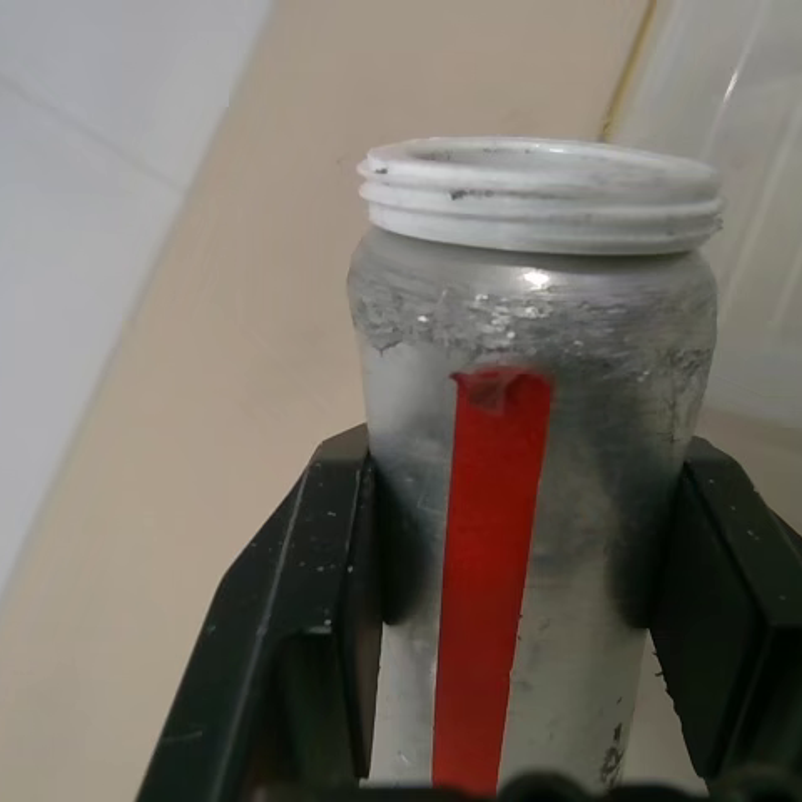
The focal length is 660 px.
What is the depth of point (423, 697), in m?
0.084
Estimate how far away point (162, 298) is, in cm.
44.6
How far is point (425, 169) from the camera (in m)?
0.063
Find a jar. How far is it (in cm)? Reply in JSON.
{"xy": [533, 420], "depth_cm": 6.4}
